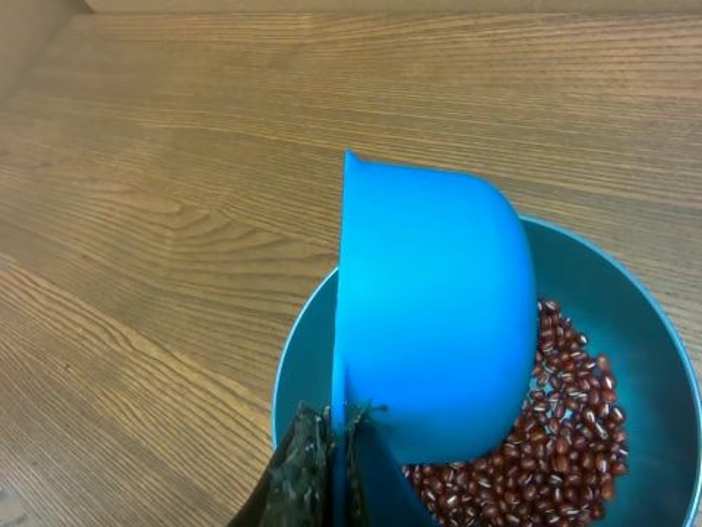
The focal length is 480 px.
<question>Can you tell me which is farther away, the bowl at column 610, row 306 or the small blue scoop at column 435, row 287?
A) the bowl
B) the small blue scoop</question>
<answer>A</answer>
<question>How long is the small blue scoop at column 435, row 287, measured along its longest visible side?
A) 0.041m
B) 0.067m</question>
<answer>B</answer>
